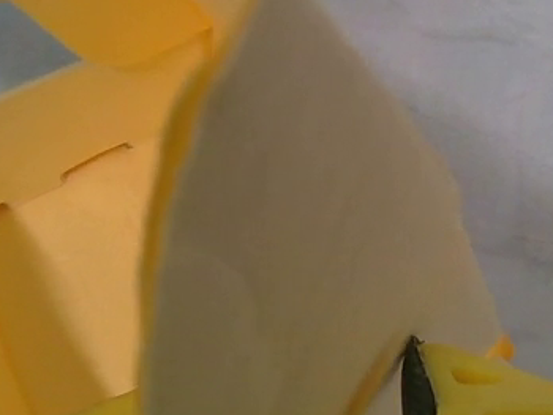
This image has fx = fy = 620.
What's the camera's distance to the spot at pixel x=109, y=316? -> 19.9 cm.
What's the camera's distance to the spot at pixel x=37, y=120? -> 20.8 cm.
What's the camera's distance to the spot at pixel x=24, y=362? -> 19.1 cm.
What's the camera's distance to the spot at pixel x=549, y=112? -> 24.1 cm.
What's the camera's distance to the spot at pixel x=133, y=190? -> 22.5 cm.
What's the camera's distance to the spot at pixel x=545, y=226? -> 21.0 cm.
